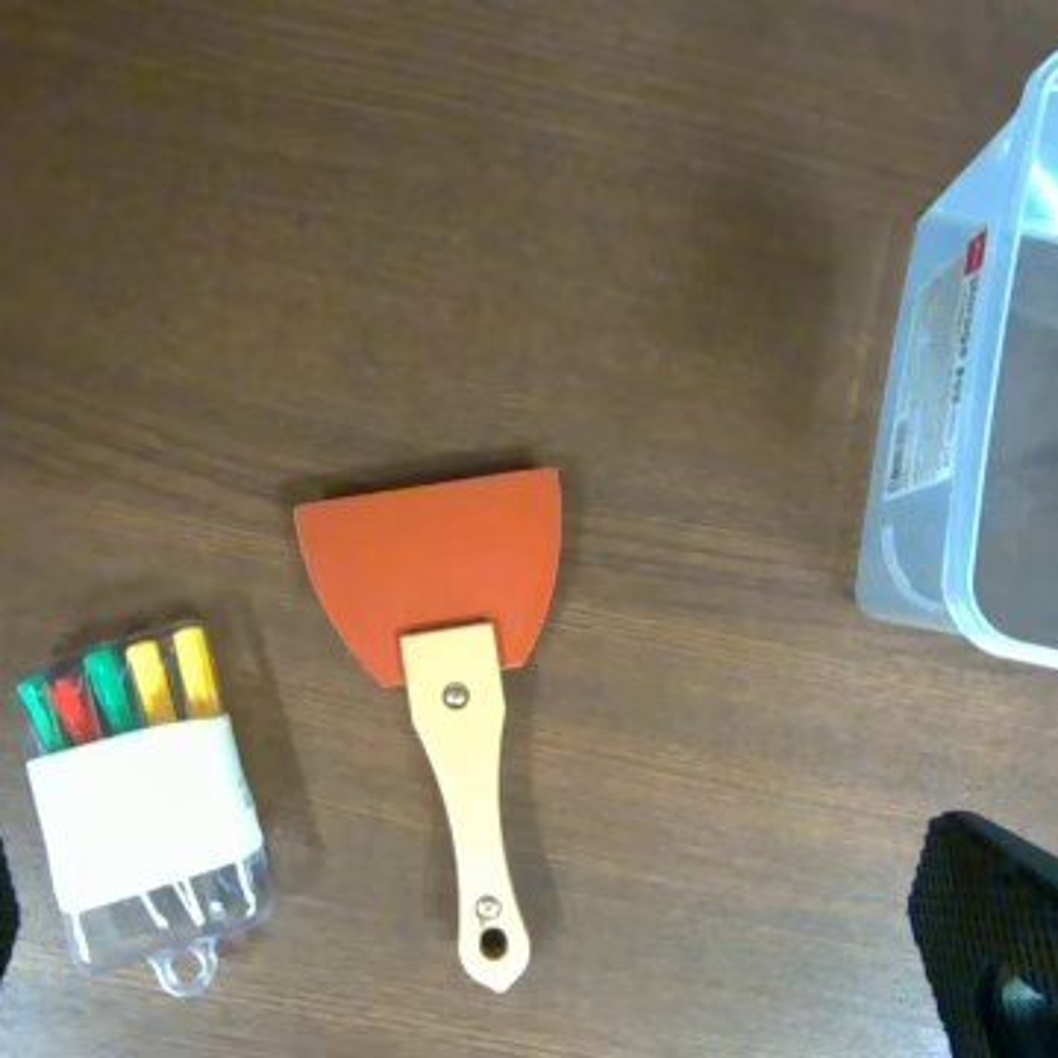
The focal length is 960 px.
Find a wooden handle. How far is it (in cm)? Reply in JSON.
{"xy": [451, 659], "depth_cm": 34.4}
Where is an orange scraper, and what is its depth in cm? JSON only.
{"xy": [430, 559], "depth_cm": 35.1}
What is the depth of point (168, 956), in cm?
34.6
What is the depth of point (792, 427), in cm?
37.0
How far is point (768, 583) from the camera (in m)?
0.36
